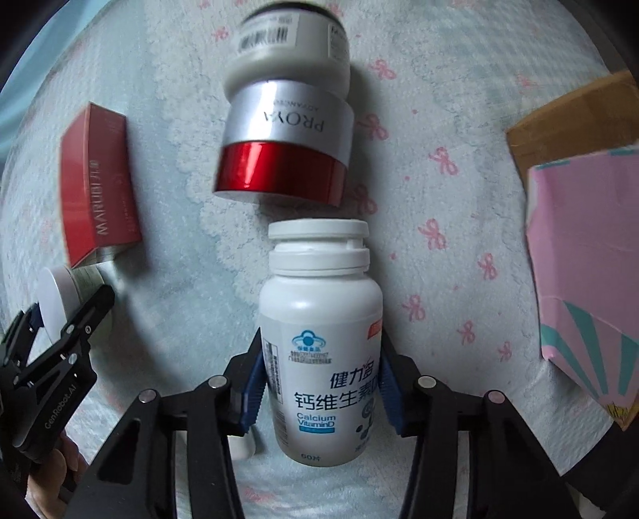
Report the point-to-point distance between the silver-and-red cosmetic jar at column 286, row 136 and the white plastic vitamin bottle at column 322, row 339. -> about 67 mm
Range to pixel column 428, row 167? -> about 106 mm
I need to know which is nearer the camera, the white plastic vitamin bottle at column 322, row 339 or pixel column 157, row 219. -> the white plastic vitamin bottle at column 322, row 339
how about the silver-and-red cosmetic jar at column 286, row 136, is it farther than 40 mm from the camera -> yep
Under 200 mm from the camera, pixel column 527, row 263? -> yep
For my depth test, please say which of pixel column 454, row 243 and pixel column 280, row 248 is the farther object. -> pixel column 454, row 243
Report the point-to-point distance between pixel column 350, row 229 and pixel column 428, row 167. -> about 63 mm
